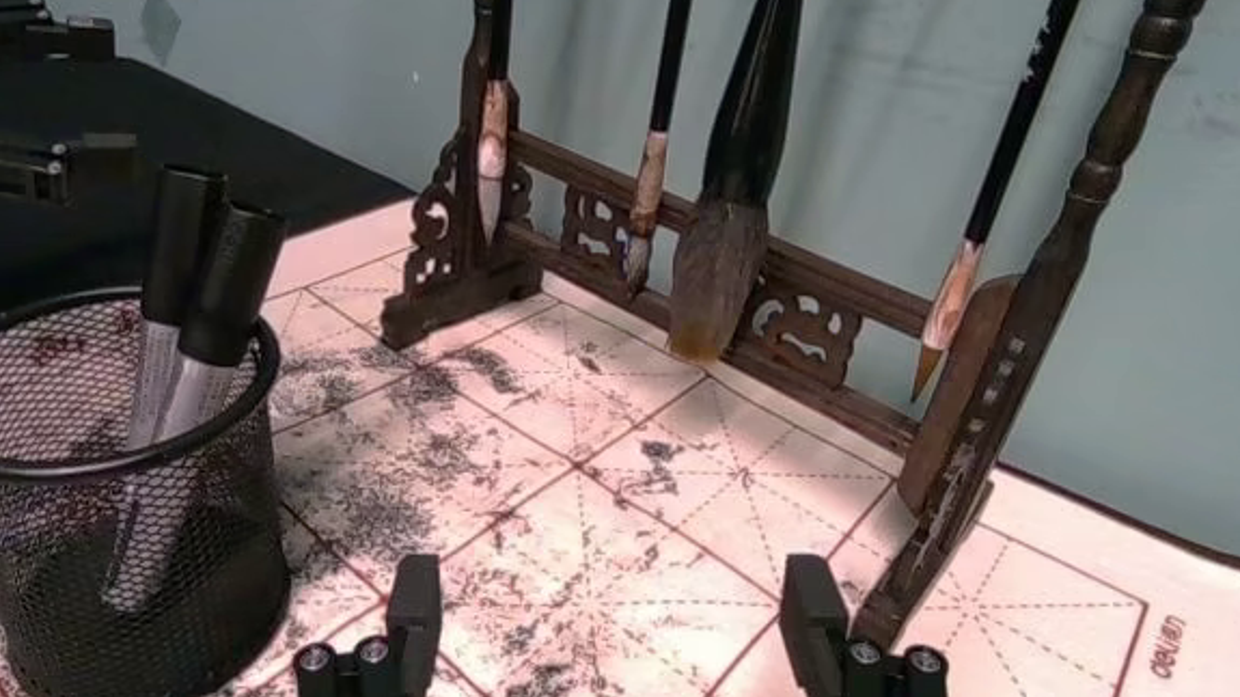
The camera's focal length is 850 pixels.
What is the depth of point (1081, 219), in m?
0.242
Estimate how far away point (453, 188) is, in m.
0.411
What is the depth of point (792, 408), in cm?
40.8
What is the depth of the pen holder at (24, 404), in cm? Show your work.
True size ≈ 12.8 cm
Edges: (58, 299), (219, 685)
Size in the image = sqrt((219 - 58)^2 + (685 - 299)^2) = 418 px
Distance from the camera = focal length * true size / size in the image = 850 * 12.8 / 418 = 26.0 cm
